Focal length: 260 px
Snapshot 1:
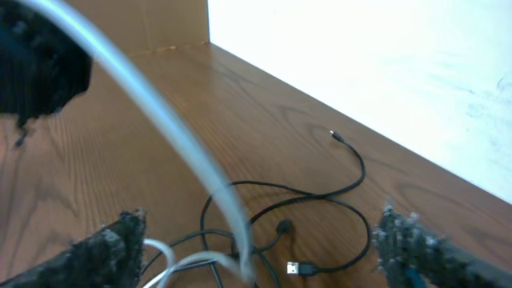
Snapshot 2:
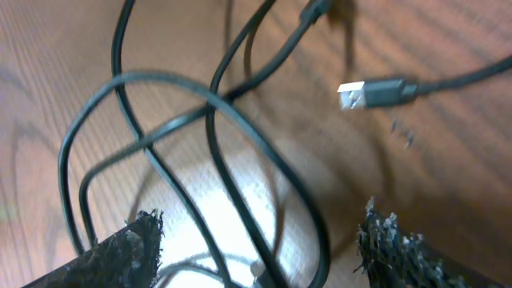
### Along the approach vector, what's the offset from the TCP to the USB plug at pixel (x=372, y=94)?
5.9 cm

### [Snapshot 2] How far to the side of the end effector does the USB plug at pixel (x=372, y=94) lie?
6.0 cm to the right

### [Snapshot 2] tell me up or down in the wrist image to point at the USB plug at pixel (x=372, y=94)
up

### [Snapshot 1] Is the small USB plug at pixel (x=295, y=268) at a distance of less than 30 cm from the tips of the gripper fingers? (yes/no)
yes

